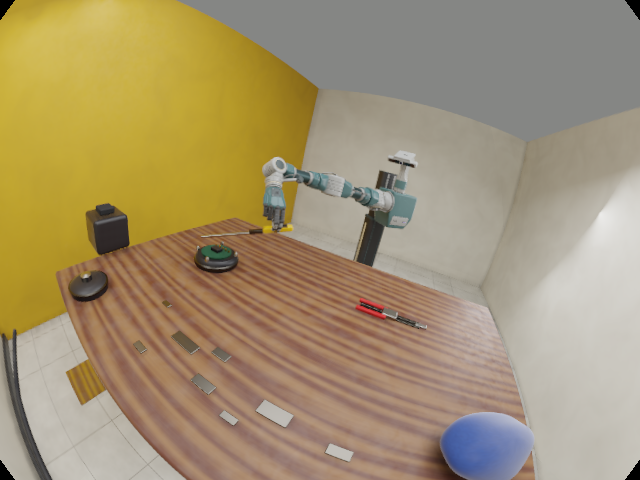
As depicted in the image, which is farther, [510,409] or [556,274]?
[556,274]

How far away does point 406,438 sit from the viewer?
1.210 ft

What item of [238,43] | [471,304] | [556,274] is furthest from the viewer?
[238,43]

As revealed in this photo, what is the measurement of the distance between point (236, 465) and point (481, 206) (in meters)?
3.681

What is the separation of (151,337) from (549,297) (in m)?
2.622

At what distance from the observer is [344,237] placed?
12.449ft

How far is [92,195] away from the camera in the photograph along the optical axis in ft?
3.442

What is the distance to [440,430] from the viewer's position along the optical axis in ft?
1.257

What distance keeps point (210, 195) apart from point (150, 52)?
1.517 meters

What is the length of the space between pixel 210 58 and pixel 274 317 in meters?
2.168

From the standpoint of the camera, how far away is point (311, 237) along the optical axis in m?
3.623

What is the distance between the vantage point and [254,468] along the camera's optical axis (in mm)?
268

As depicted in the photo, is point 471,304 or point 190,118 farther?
point 190,118

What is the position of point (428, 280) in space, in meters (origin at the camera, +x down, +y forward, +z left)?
(0.564, 2.984, -1.510)

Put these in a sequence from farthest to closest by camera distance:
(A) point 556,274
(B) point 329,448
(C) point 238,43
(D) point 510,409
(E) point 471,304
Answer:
(C) point 238,43 > (A) point 556,274 > (E) point 471,304 > (D) point 510,409 > (B) point 329,448

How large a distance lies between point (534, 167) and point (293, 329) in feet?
11.088

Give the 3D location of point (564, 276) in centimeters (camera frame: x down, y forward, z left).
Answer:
(30.5, 116.6, -204.4)

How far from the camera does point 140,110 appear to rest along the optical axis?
45.81 inches

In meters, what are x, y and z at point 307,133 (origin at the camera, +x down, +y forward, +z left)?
(-1.738, 3.546, 0.204)

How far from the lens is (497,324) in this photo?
210.4cm

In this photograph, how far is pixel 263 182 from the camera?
116.93 inches

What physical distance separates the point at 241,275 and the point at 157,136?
1.445 metres
